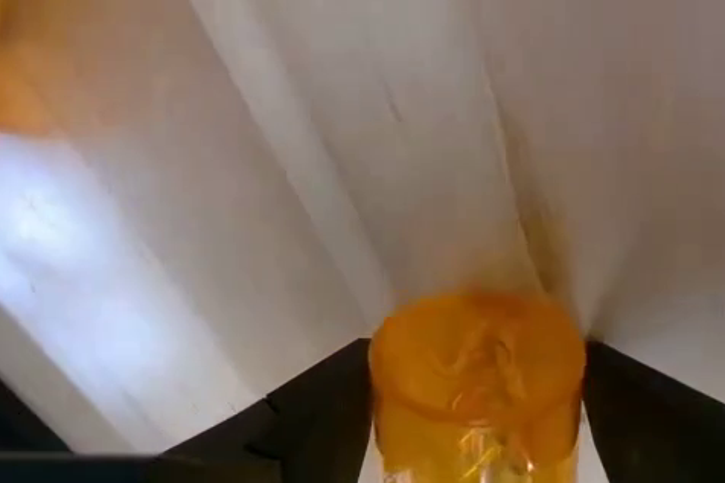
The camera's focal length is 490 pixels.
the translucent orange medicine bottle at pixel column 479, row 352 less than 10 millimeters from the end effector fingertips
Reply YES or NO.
NO
